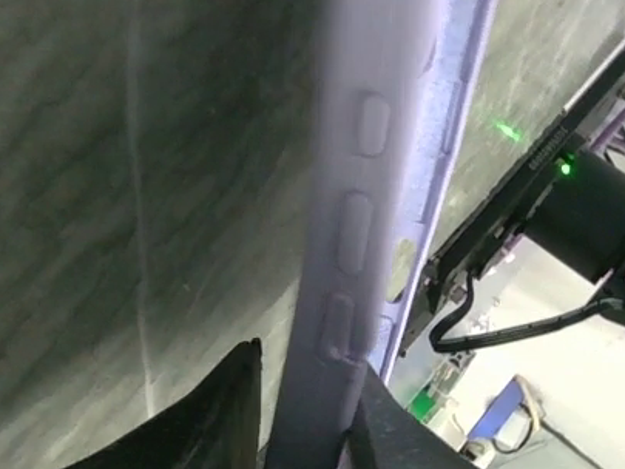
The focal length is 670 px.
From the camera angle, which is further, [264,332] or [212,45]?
[264,332]

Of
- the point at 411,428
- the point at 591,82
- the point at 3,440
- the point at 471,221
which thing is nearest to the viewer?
the point at 411,428

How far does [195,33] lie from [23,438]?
0.085 meters

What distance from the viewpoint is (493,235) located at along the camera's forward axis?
0.380 metres

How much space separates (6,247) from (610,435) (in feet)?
7.009

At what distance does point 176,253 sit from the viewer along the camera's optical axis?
0.425 ft

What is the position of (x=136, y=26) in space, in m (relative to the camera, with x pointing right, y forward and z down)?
(-0.022, 0.086, -0.026)

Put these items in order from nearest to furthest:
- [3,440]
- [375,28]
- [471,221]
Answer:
[375,28]
[3,440]
[471,221]

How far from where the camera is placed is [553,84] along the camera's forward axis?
30.6 cm

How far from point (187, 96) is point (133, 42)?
0.054ft

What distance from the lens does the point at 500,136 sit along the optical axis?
28.8cm

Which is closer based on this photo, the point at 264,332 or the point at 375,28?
the point at 375,28

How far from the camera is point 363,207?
7.9 centimetres

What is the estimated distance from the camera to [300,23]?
115 millimetres

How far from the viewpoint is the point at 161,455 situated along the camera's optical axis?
8.3cm

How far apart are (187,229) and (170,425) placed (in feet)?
0.142

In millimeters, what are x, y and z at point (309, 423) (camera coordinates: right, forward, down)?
(0, 96, 28)

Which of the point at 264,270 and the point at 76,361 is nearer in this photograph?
the point at 76,361

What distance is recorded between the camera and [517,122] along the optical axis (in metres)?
0.300

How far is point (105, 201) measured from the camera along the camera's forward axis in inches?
4.05

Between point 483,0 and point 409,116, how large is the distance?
0.219ft

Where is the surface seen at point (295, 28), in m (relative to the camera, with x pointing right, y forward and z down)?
(-0.003, 0.115, -0.035)

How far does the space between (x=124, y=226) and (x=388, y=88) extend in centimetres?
5.6
